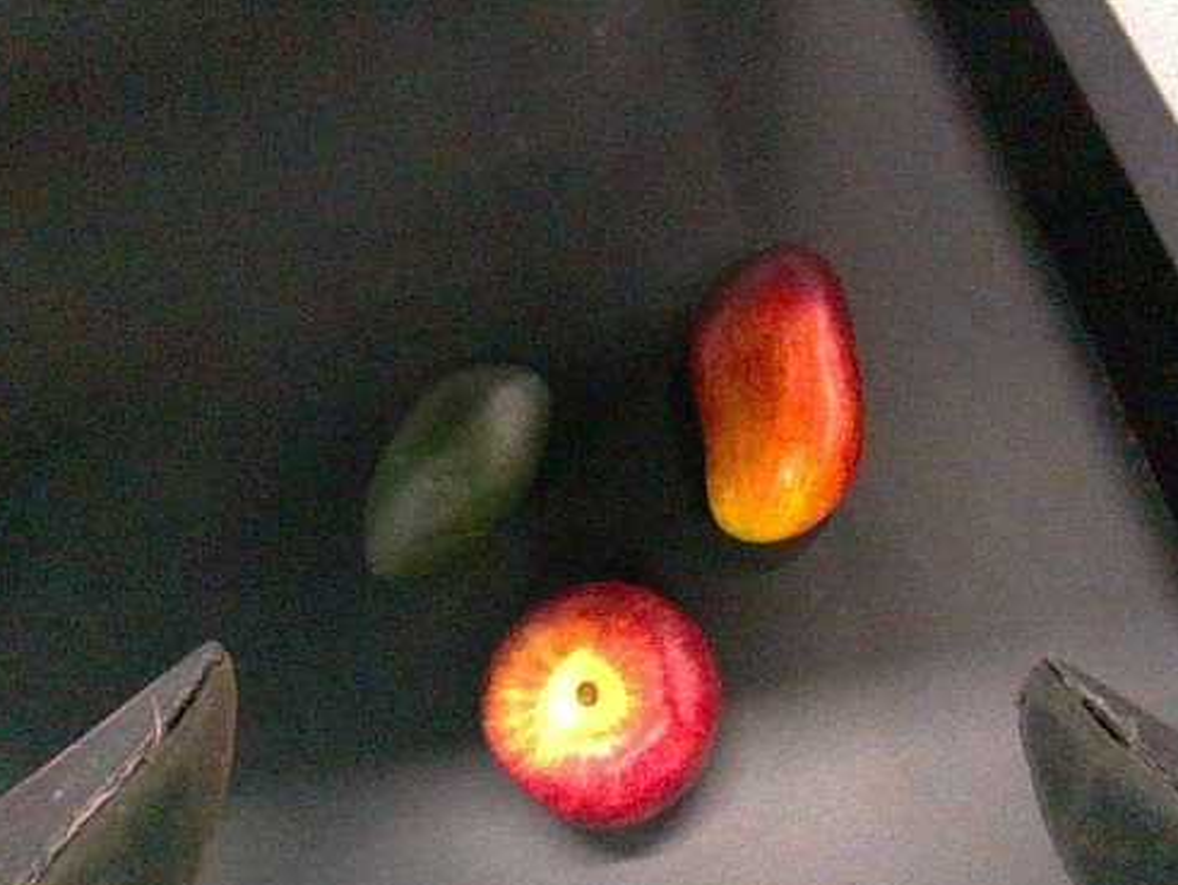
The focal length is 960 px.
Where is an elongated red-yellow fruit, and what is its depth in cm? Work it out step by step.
Location: (777, 388)
Edge pixels: (760, 256), (796, 537)
Apparent span = √((796 - 760)² + (537 - 256)²) = 283 px
Actual span ≈ 11.2 cm
Distance = focal length · actual span / apparent span = 960 · 11.2 / 283 = 38.0 cm
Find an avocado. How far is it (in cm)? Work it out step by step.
Location: (460, 467)
Edge pixels: (371, 565), (535, 374)
Apparent span = √((535 - 371)² + (565 - 374)²) = 252 px
Actual span ≈ 9.8 cm
Distance = focal length · actual span / apparent span = 960 · 9.8 / 252 = 37.3 cm
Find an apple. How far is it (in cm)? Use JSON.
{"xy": [602, 701], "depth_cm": 30.2}
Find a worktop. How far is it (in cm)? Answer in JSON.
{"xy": [143, 198], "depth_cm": 50.6}
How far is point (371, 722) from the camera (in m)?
0.375
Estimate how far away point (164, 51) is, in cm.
54.9
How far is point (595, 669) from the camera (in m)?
0.305
